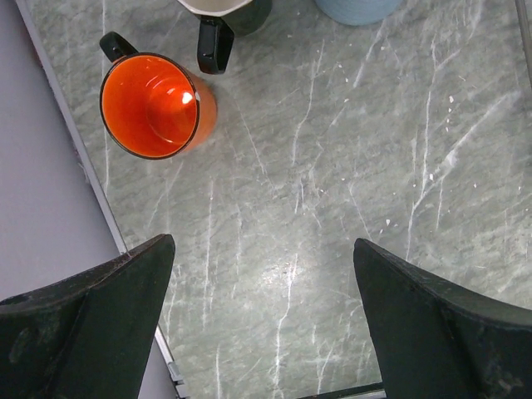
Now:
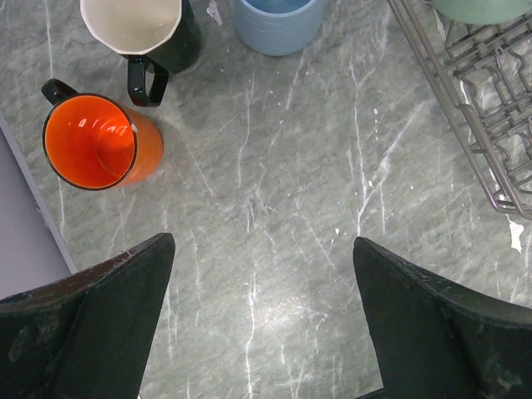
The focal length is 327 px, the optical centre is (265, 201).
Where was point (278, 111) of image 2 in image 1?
[345, 88]
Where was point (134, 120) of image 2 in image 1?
[197, 88]
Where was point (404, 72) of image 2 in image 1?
[492, 57]
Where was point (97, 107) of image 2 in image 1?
[158, 68]
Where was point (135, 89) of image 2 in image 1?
[204, 54]
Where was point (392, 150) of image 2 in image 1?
[462, 144]
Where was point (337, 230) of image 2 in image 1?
[387, 221]
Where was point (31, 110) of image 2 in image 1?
[80, 60]
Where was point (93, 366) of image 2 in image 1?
on the gripper
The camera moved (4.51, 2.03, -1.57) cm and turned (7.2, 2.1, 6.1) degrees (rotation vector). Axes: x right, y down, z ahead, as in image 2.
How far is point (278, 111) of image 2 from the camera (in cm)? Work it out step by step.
Match in image 1: (345, 88)
Lens distortion: small
Corrected for the turn = (345, 88) rotated by (-7.2, -2.1, -6.1) degrees = (320, 126)
Shift in x = 320 − 278 = 42 px
Pixels from centre = 320 − 265 = 55 px
Depth = (focal length × move right − pixels from centre × move ahead) / shift = (327 × 4.51 − 55 × (-1.57)) / 42 = (1474.77 − (-86.35)) / 42 = 1561.12 / 42 = 37.2 cm
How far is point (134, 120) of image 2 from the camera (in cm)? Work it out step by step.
Match in image 1: (197, 88)
Lens distortion: small
Corrected for the turn = (197, 88) rotated by (-7.2, -2.1, -6.1) degrees = (178, 140)
Shift in x = 178 − 134 = 44 px
Pixels from centre = 178 − 265 = -87 px
Depth = (focal length × move right − pixels from centre × move ahead) / shift = (327 × 4.51 − (-87) × (-1.57)) / 44 = (1474.77 − 136.59) / 44 = 1338.18 / 44 = 30.4 cm
